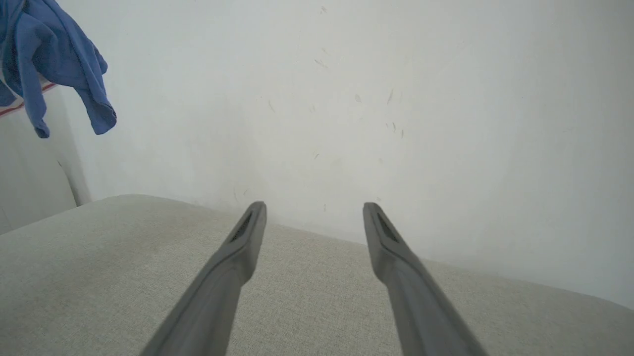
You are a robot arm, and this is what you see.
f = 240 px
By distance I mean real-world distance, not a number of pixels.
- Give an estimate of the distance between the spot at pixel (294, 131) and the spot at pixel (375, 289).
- 14.8 inches
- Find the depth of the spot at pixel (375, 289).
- 12.8 inches
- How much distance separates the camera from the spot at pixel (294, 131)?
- 22.3 inches
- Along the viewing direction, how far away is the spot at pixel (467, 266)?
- 20.6 inches
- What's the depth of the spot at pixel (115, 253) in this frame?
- 14.2 inches
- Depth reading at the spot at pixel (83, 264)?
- 13.1 inches
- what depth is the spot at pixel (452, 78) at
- 16.9 inches
